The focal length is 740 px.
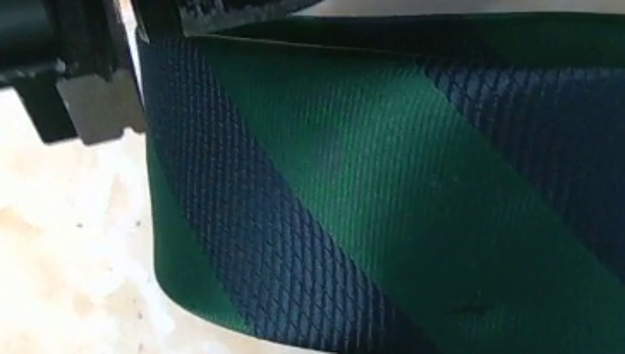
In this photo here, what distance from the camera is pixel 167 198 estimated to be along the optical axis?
4.42 inches

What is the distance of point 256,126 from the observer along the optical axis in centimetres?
10.4

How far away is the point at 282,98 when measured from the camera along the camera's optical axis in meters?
0.103

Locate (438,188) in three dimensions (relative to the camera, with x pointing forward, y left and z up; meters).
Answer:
(0.096, -0.017, -0.002)

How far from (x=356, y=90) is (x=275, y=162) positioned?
15mm

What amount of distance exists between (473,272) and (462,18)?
56 mm

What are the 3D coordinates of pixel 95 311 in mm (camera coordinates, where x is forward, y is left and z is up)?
(189, 52, -34)

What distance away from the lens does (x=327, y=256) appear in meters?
0.101

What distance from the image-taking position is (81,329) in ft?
0.628

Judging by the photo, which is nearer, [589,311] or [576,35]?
[589,311]

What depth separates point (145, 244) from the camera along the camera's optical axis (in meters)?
0.180

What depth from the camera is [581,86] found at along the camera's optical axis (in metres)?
0.091

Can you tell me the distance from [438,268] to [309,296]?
1.8cm

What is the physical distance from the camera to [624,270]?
0.310ft

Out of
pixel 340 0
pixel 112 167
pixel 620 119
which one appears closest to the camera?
pixel 620 119

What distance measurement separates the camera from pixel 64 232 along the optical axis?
0.192 metres

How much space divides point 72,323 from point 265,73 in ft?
0.379

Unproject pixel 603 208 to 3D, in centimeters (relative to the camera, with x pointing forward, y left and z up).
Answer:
(9.3, -3.8, -0.4)

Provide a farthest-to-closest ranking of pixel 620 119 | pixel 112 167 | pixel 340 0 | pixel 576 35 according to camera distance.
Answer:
pixel 112 167 > pixel 340 0 > pixel 576 35 > pixel 620 119

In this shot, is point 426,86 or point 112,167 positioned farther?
point 112,167

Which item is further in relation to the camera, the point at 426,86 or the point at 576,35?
the point at 576,35

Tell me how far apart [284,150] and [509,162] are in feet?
0.100
